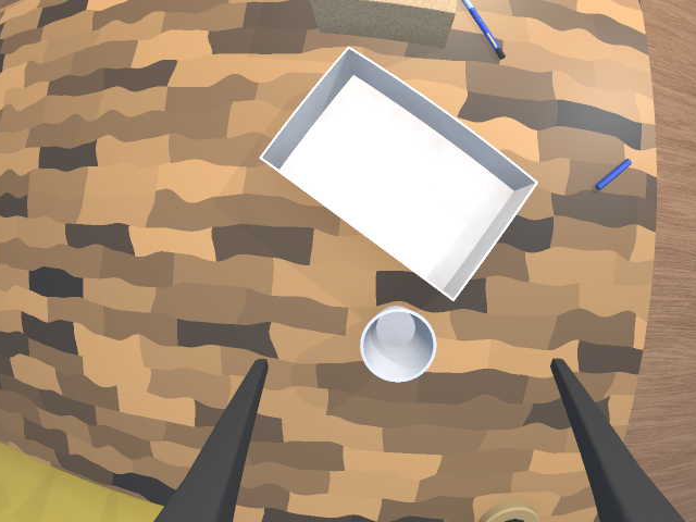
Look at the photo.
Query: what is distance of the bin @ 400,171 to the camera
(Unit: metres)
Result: around 0.454 m
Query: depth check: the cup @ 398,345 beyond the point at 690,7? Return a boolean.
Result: false
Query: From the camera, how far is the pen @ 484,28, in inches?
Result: around 17.0 in
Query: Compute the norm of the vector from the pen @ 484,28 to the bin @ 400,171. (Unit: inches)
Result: around 8.5 in
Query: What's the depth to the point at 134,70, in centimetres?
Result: around 48.2 cm
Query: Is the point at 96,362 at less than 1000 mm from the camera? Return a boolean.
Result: true
